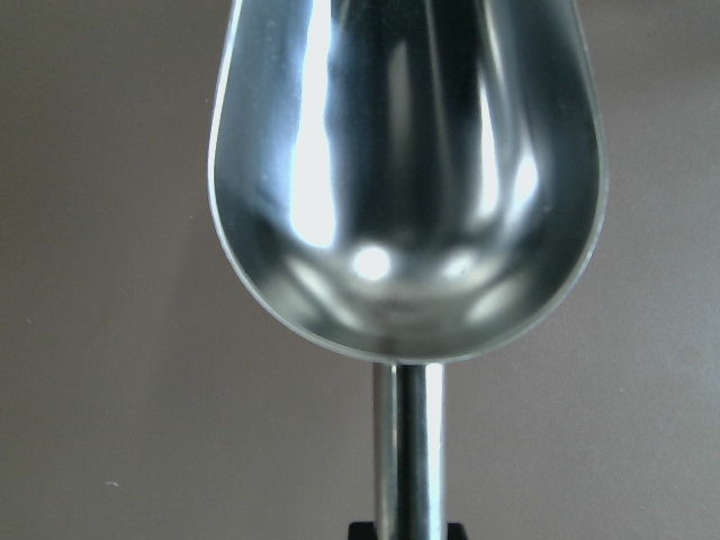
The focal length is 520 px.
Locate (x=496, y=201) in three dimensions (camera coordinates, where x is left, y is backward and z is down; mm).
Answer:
(-36, -138, -18)

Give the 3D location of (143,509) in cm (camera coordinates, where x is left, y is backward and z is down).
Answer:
(11.3, -27.0, 12.5)

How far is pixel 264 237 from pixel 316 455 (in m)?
0.18

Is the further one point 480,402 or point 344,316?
point 480,402

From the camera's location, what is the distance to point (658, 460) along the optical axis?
292 mm

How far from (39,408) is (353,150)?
0.23 m

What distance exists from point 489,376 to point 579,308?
0.206 ft

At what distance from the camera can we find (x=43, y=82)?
267 millimetres

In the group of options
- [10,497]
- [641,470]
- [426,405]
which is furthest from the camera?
[641,470]

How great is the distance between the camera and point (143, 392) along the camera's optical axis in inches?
10.64

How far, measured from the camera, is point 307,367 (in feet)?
0.91

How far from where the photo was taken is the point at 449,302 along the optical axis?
0.13 meters

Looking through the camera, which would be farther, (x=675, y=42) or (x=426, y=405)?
(x=675, y=42)

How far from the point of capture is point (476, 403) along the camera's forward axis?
284 mm

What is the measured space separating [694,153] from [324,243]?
0.858 ft

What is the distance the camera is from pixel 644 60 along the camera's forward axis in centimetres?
29.1

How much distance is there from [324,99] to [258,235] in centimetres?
3.9

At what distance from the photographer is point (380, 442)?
11.6cm

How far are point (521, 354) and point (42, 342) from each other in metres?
0.25

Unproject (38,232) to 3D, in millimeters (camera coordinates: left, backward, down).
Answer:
(165, -266, -18)

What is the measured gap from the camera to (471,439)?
0.28 meters

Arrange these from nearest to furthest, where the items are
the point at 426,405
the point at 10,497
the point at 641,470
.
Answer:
the point at 426,405 → the point at 10,497 → the point at 641,470

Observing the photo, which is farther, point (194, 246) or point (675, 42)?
point (675, 42)
